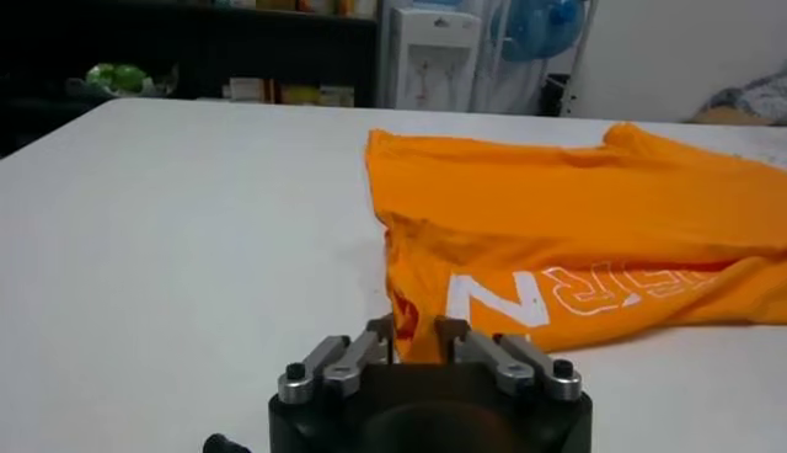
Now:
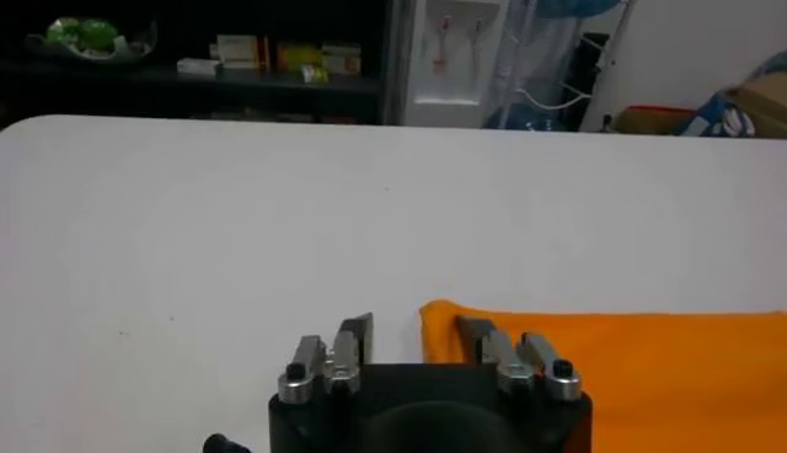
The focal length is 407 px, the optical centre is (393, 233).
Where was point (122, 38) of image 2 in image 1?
[149, 79]
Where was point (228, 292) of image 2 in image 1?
[261, 173]
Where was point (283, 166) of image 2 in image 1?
[293, 125]
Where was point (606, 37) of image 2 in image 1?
[567, 77]
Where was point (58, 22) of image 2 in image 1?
[96, 68]
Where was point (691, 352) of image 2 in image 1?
[549, 202]
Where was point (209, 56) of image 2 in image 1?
[222, 95]
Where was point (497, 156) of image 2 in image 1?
[445, 124]
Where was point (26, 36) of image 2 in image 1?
[67, 79]
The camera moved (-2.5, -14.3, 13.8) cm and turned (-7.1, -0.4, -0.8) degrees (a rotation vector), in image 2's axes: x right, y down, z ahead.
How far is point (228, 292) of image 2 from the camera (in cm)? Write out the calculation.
Same point in image 1: (261, 173)
Lens distortion: small
With the camera's turn undone = (261, 173) rotated by (7.1, 0.4, 0.8) degrees = (262, 119)
Parallax in y = 119 - 292 = -173 px
Pixels from centre = 119 - 233 = -114 px
Depth = (focal length · move down - pixels from centre · move ahead) / parallax = (407 · (-14.3) - (-114) · 13.8) / (-173) = (-5820.1 - (-1573.2)) / (-173) = -4246.9 / (-173) = 24.5 cm
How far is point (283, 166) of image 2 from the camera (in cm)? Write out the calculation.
Same point in image 1: (293, 125)
Lens distortion: small
With the camera's turn undone = (293, 125) rotated by (7.1, 0.4, 0.8) degrees = (294, 68)
Parallax in y = 68 - 166 = -98 px
Pixels from centre = 68 - 233 = -165 px
Depth = (focal length · move down - pixels from centre · move ahead) / parallax = (407 · (-14.3) - (-165) · 13.8) / (-98) = (-5820.1 - (-2277)) / (-98) = -3543.1 / (-98) = 36.2 cm
